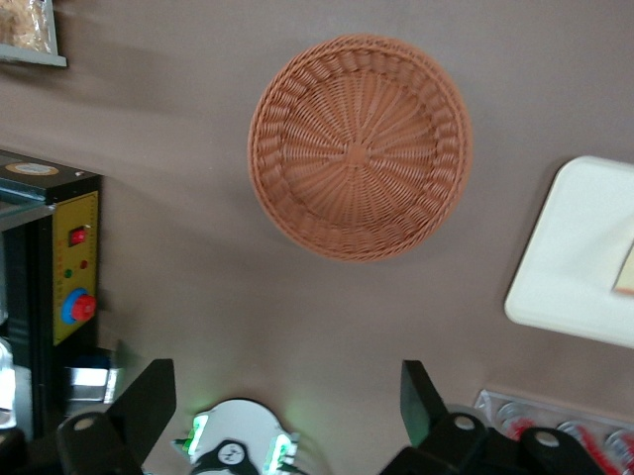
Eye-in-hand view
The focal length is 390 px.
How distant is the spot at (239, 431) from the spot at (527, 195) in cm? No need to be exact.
60 centimetres
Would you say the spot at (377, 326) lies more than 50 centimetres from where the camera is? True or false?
true
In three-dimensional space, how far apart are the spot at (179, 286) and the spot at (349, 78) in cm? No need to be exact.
About 43 centimetres, straight-line.
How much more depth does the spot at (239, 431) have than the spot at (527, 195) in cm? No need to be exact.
Roughly 10 centimetres farther from the camera.
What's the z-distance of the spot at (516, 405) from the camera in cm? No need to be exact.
67 centimetres from the camera.
